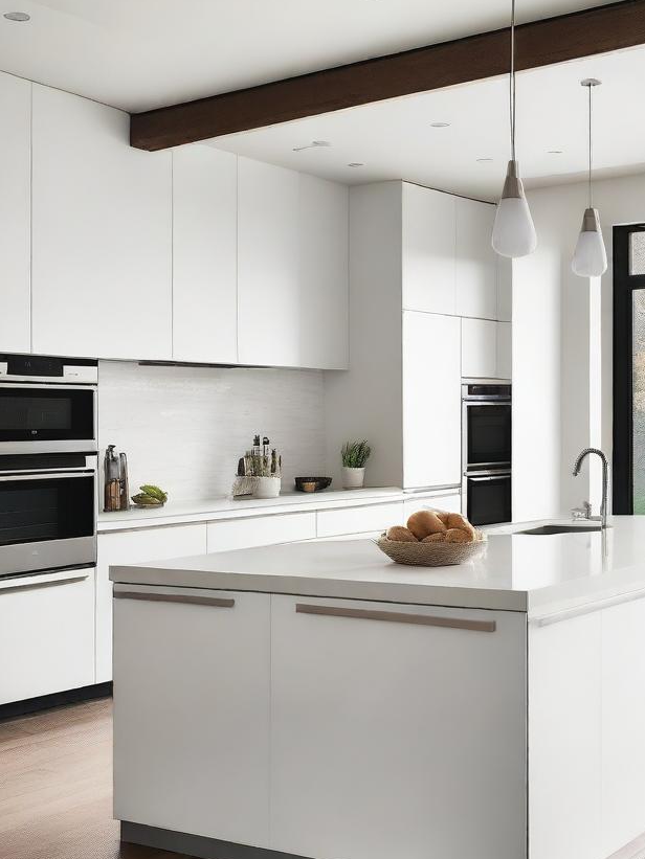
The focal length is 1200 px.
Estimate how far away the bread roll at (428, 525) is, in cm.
342.4
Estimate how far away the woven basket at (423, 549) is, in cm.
334.8
